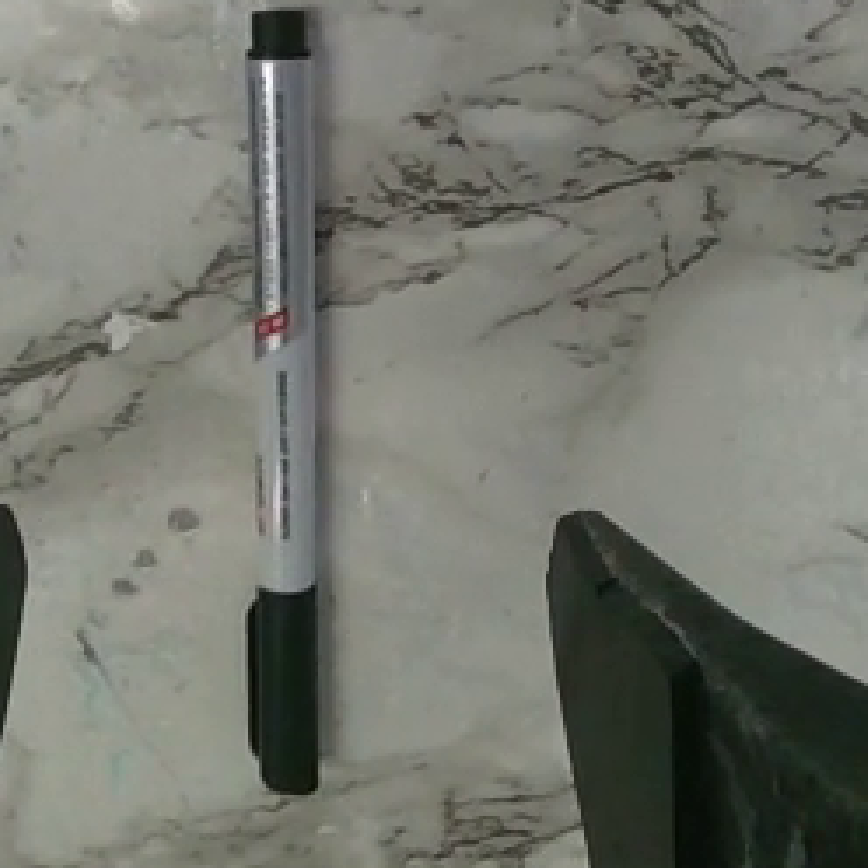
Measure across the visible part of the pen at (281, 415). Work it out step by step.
True size ~ 14.0 cm
Opposite edges: (281, 12), (281, 792)
Apparent size = 792 - 12 = 780 px
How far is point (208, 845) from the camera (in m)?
0.275
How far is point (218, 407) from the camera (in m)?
0.248
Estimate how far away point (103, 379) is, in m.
0.251
